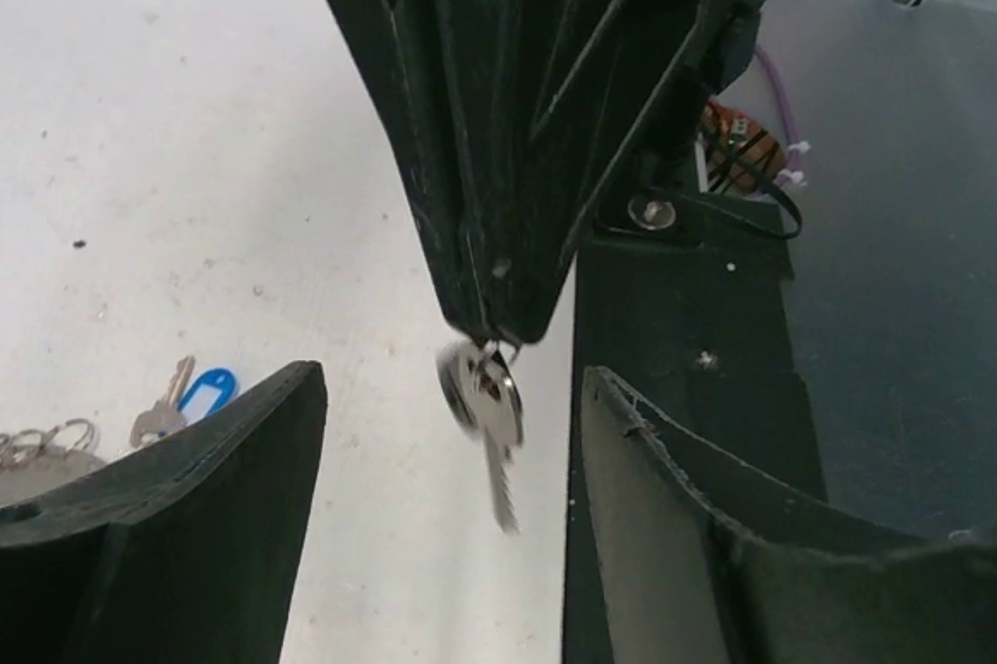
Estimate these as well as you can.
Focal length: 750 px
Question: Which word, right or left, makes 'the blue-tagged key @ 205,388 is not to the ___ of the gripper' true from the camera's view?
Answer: right

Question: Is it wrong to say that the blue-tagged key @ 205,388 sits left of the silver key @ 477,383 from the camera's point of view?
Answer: no

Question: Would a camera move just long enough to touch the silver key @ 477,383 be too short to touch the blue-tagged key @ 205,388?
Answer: yes

